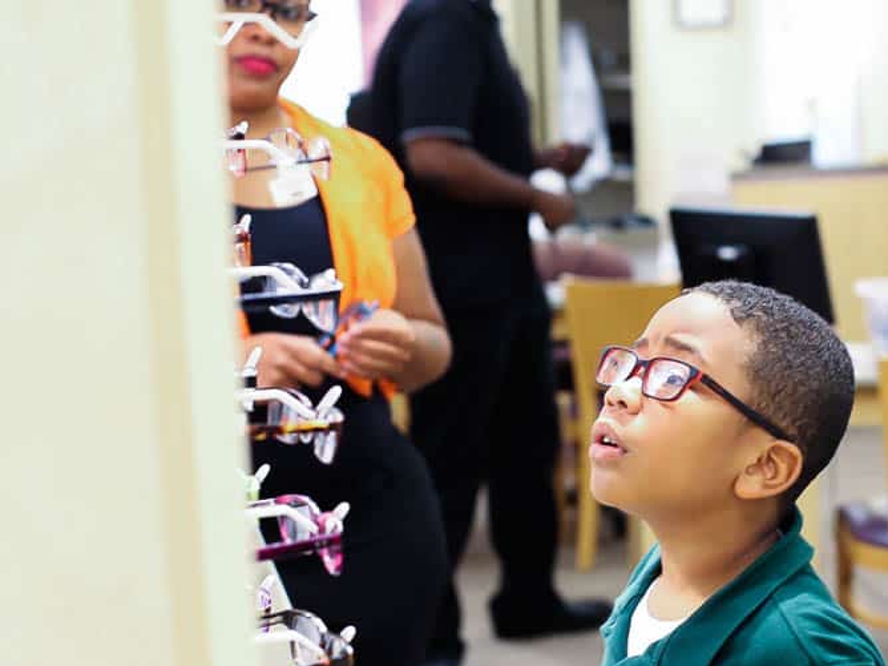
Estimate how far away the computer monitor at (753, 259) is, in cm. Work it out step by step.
Edges: (676, 258), (826, 266)
True span ≈ 32.7 cm
Span in the image = √((826 - 676)² + (266 - 258)²) = 150 px
Focal length ≈ 2780 px
Depth = focal length · true span / span in the image = 2780 · 32.7 / 150 = 606.0 cm
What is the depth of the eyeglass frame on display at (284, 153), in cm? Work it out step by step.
Edges: (225, 156), (328, 145)
True span ≈ 11.3 cm
Span in the image = √((328 - 225)² + (156 - 145)²) = 104 px
Depth = focal length · true span / span in the image = 2780 · 11.3 / 104 = 302.1 cm
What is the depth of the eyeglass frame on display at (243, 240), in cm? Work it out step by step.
Edges: (243, 215), (244, 267)
True span ≈ 5.3 cm
Span in the image = √((244 - 243)² + (267 - 215)²) = 52 px
Depth = focal length · true span / span in the image = 2780 · 5.3 / 52 = 283.3 cm
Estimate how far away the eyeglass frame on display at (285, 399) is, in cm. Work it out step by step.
Edges: (239, 399), (339, 397)
True span ≈ 10.4 cm
Span in the image = √((339 - 239)² + (399 - 397)²) = 100 px
Depth = focal length · true span / span in the image = 2780 · 10.4 / 100 = 289.1 cm
